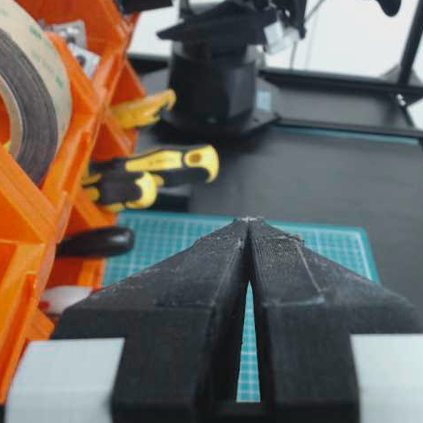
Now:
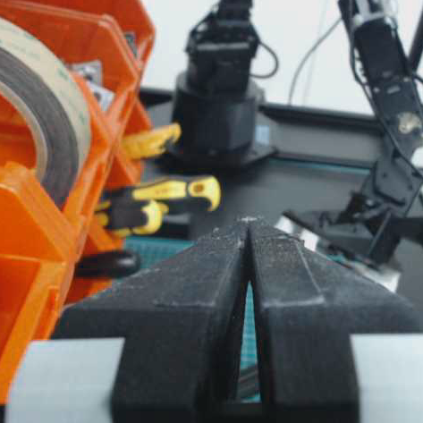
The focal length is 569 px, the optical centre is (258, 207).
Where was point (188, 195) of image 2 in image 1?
[184, 166]
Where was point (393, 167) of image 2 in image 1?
[401, 132]
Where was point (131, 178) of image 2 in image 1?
[125, 149]
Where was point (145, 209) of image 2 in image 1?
[138, 182]
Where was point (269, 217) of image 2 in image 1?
[272, 187]
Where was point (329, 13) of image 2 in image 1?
out of view
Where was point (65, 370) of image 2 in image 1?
on the gripper
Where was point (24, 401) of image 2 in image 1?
on the gripper
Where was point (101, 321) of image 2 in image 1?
on the gripper
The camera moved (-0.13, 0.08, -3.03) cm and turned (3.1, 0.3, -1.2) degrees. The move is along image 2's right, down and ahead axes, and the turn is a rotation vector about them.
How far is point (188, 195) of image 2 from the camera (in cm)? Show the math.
Same point in image 1: (184, 166)
Lens distortion: small
With the camera's turn undone = (184, 166) rotated by (-3.1, -0.3, 1.2) degrees = (182, 195)
Shift in x = 182 - 188 = -6 px, too small to triangulate
Depth ≈ 44.0 cm
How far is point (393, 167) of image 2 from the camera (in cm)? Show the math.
Same point in image 1: (401, 132)
Lens distortion: small
With the camera's turn undone = (401, 132) rotated by (-3.1, -0.3, 1.2) degrees = (398, 166)
Shift in x = 398 - 393 = 5 px, too small to triangulate
Depth ≈ 57.1 cm
